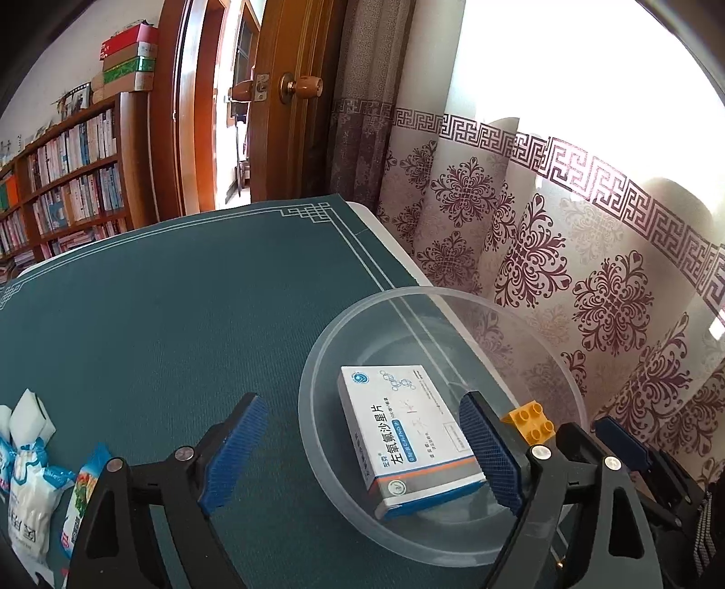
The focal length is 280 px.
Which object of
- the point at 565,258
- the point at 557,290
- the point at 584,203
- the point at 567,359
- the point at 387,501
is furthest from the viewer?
the point at 567,359

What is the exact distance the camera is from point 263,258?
0.313 meters

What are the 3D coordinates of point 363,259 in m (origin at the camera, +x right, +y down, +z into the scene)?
(-0.002, -0.072, 0.335)

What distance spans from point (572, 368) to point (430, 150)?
0.560 metres

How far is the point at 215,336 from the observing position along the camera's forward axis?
0.222 metres

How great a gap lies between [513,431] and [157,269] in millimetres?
377

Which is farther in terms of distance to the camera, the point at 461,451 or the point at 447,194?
the point at 447,194

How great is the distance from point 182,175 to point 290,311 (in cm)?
126.6

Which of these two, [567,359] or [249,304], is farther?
[567,359]

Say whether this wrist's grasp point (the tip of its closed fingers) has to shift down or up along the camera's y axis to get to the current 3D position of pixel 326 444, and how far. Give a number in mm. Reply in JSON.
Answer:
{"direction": "down", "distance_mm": 34}

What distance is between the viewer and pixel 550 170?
0.209 m

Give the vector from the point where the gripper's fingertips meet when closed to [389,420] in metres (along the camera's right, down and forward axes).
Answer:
(0.015, 0.026, 0.028)

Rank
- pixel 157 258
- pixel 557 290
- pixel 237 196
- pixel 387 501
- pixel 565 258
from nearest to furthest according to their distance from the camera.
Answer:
pixel 387 501 → pixel 565 258 → pixel 557 290 → pixel 157 258 → pixel 237 196

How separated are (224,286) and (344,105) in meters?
0.660

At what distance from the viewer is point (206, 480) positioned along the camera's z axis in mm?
61

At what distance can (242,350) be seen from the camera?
217 mm

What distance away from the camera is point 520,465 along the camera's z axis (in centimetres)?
6.6

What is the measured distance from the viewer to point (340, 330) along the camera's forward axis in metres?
0.205

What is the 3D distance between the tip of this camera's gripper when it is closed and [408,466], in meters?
0.054

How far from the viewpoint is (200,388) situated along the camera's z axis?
0.604ft

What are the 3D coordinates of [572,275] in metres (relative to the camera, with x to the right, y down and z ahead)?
(0.229, -0.048, 0.245)

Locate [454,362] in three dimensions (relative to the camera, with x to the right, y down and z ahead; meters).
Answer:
(0.079, 0.039, 0.237)

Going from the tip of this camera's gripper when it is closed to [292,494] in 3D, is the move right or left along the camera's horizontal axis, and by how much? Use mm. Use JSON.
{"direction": "left", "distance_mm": 45}

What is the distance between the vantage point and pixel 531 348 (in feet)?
0.750

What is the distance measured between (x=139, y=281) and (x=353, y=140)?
66.5 centimetres

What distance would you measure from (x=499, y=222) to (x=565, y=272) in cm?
15.9

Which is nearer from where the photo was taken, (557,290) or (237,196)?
(557,290)
